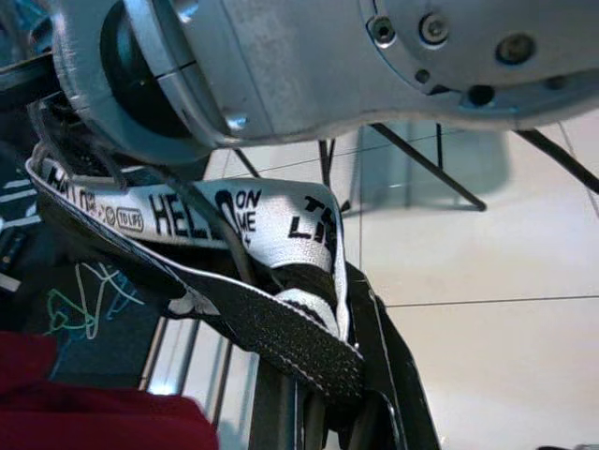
I'm wondering how far the black garment at (x=310, y=355) is from the spot at (x=501, y=303). 944 mm
i need the depth for the spot at (x=551, y=152) 500 mm
Give me the range from the camera to the spot at (x=570, y=289). 839 mm
closer to camera: the black garment at (x=310, y=355) or the spot at (x=507, y=104)? The black garment at (x=310, y=355)
Depth to the spot at (x=265, y=354), please. 69 mm
